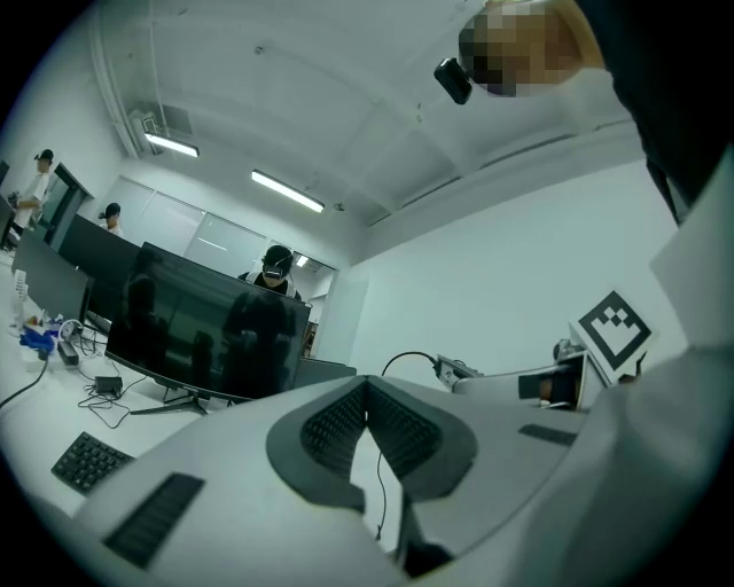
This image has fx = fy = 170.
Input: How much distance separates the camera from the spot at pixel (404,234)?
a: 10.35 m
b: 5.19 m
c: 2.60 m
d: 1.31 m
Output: c: 2.60 m
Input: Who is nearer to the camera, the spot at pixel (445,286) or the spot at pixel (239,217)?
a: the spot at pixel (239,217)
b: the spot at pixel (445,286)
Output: b: the spot at pixel (445,286)
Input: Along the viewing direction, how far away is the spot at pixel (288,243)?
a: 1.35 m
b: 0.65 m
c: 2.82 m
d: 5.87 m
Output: c: 2.82 m
